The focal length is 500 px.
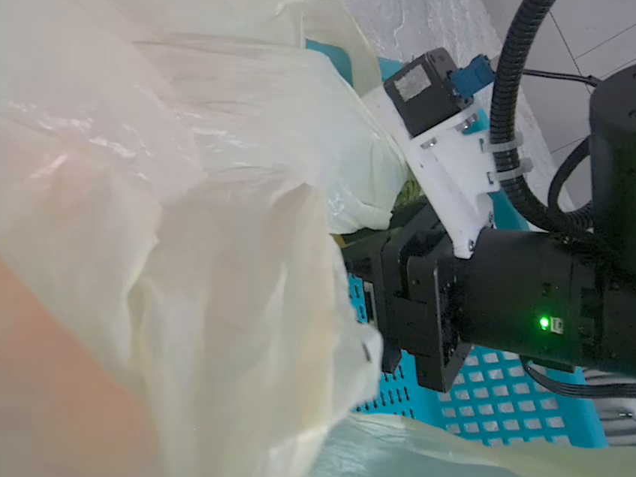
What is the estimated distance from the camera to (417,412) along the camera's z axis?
17.26 inches

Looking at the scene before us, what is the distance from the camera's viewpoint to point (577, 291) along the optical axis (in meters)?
0.23

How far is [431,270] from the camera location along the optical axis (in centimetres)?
24.6

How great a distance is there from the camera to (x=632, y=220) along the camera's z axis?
0.21 metres

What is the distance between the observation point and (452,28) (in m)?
0.68

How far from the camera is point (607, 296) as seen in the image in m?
0.23

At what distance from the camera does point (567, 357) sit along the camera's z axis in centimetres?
24.1

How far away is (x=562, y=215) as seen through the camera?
240 millimetres

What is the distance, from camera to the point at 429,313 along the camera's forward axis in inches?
9.78
